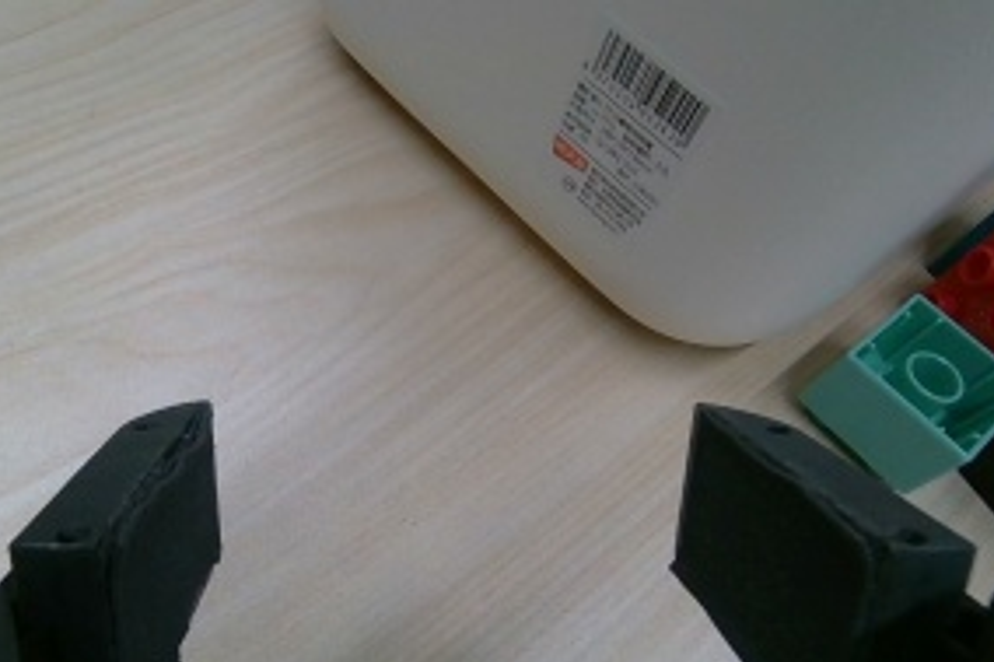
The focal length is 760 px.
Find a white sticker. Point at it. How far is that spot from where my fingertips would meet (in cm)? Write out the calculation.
Where the fingertips would meet: pixel (452, 471), depth ≈ 11.4 cm
White sticker: pixel (638, 113), depth ≈ 14.1 cm
Forward = object depth − fingertip depth = 14.1 − 11.4 = 2.7 cm
Right of the fingertips ≈ 3.7 cm
Down from the fingertips ≈ -6.5 cm
Distance = √(forward² + right² + down²) = √(2.7² + 3.7² + (-6.5)²) = 8.0 cm
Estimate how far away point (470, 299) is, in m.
0.185
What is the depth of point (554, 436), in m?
0.170
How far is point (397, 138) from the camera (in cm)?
20.9
